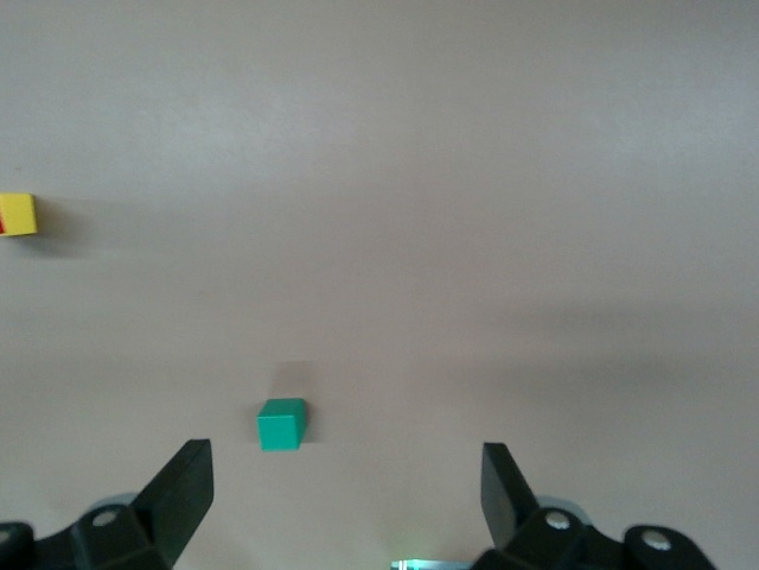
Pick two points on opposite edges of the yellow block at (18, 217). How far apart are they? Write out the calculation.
True size ≈ 5.0 cm
Edges: (18, 194), (18, 234)
Size in the image = 234 − 194 = 40 px
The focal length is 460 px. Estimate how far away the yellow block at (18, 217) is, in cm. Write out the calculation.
Depth = focal length × true size / size in the image = 460 × 5.0 / 40 = 57.5 cm
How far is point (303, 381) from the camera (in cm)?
61.9
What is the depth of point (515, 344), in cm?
59.6
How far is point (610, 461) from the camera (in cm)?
62.5
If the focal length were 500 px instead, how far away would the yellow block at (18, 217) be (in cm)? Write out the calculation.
Depth = focal length × true size / size in the image = 500 × 5.0 / 40 = 62.5 cm
